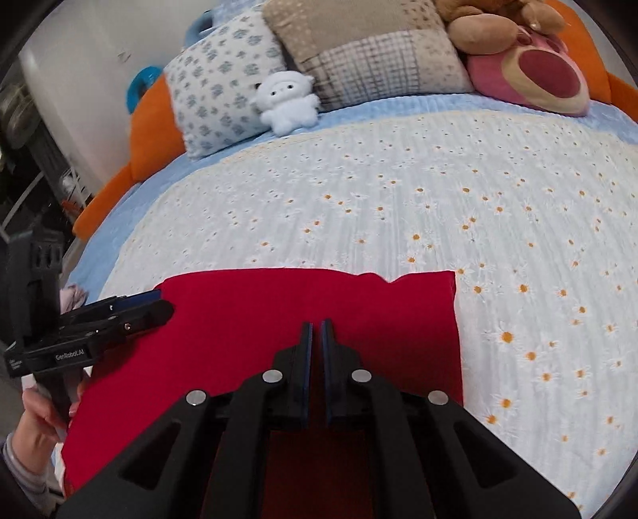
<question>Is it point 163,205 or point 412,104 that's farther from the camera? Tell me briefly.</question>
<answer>Point 163,205 is the more distant one.</answer>
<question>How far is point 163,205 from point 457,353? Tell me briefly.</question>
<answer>Best guess: 24.0 inches.</answer>
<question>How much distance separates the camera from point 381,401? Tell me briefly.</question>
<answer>2.7 inches.</answer>
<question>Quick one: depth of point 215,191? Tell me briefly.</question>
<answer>I'd say 15.5 inches.</answer>
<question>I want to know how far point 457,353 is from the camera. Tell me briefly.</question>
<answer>Estimated at 3.8 inches.</answer>
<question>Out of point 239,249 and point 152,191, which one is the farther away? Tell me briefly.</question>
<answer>Probably point 152,191.</answer>
